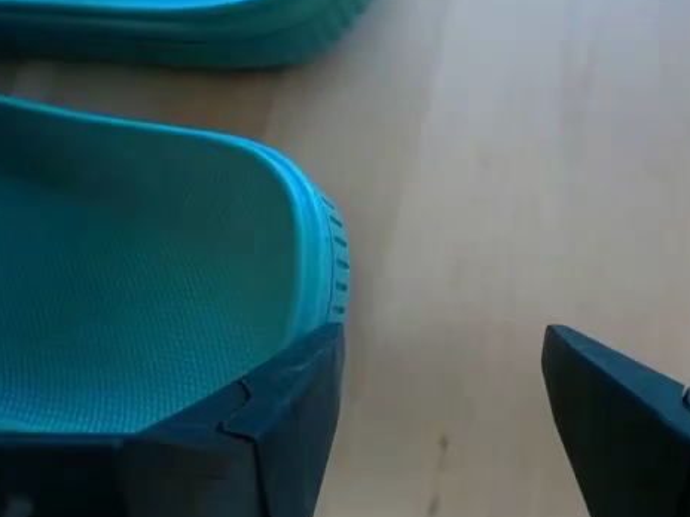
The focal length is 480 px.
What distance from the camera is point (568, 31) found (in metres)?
0.137

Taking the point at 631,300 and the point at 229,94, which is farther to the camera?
the point at 229,94

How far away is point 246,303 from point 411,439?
0.182ft

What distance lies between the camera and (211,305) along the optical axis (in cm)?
13.2

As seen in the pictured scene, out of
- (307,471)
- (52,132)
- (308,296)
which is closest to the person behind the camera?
(307,471)

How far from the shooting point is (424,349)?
5.04 inches

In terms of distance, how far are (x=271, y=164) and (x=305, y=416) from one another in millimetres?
72

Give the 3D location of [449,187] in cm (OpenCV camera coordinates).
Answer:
(3.0, -2.0, 13.6)

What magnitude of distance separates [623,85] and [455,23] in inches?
2.11

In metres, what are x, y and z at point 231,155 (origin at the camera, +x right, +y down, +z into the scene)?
(-0.029, -0.027, 0.129)

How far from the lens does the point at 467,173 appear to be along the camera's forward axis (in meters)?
0.135

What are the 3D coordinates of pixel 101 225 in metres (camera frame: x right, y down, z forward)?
(-0.069, -0.010, 0.146)

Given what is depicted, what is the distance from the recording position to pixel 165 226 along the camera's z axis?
5.49 inches

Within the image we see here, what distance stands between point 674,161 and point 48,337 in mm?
182

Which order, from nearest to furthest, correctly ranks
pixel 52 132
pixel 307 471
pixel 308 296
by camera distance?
pixel 307 471, pixel 308 296, pixel 52 132

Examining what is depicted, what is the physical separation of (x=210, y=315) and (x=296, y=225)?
0.035m

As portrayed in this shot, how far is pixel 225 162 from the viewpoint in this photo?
0.130 metres

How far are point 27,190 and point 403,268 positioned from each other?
114mm

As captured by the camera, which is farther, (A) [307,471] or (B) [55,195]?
(B) [55,195]

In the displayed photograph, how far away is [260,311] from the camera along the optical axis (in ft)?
0.409

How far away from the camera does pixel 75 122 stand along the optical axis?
14.3 cm

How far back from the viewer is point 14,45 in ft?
0.549

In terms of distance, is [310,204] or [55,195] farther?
[55,195]
